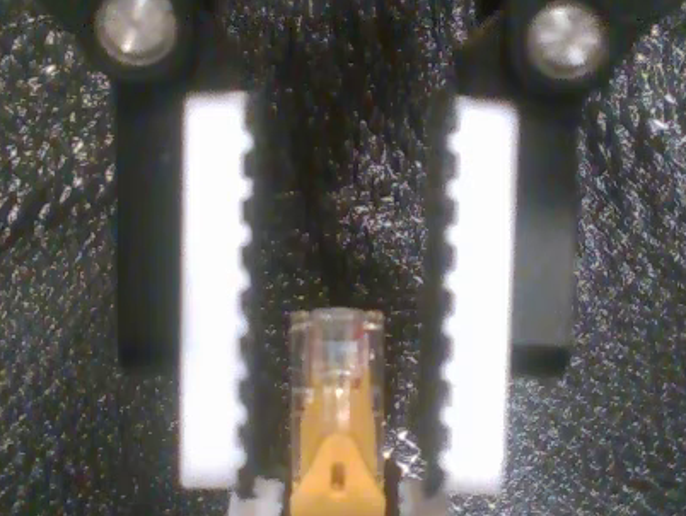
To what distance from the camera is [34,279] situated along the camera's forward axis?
408mm

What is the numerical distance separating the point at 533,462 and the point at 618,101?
146 mm

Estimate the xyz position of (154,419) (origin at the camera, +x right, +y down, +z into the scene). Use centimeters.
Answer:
(-7.4, 6.3, 40.7)

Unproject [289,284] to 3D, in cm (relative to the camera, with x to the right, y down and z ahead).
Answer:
(-2.1, 1.0, 41.0)

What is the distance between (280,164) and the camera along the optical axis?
16.14 inches

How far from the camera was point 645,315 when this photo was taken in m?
0.412

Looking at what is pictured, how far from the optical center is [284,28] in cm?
41.3

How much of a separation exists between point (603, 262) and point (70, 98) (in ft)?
0.719

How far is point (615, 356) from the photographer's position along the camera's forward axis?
0.412m

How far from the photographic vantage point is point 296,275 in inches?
16.13

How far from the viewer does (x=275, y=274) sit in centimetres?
41.0

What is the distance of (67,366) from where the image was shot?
0.407 m

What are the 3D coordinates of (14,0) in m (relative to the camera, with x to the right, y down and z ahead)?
(-0.128, -0.100, 0.410)

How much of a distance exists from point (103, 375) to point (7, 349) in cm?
3.8

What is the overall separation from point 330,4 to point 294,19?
0.015 m

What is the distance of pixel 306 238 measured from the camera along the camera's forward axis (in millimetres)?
410

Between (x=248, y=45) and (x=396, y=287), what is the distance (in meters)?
0.112

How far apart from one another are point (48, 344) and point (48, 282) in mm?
24
